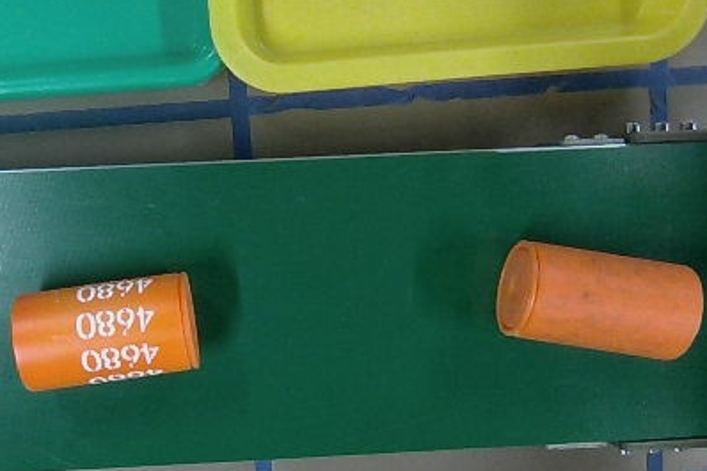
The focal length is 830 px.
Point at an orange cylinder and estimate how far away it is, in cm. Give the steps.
Location: (567, 295)
Endpoints: (593, 347), (607, 254)
Span in the image = √((607 − 593)² + (347 − 254)²) = 94 px
Actual span ≈ 4.4 cm
Distance = focal length × actual span ÷ span in the image = 830 × 4.4 ÷ 94 = 38.9 cm
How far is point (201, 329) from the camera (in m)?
0.408
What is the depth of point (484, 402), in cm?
41.8
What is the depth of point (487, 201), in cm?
40.3
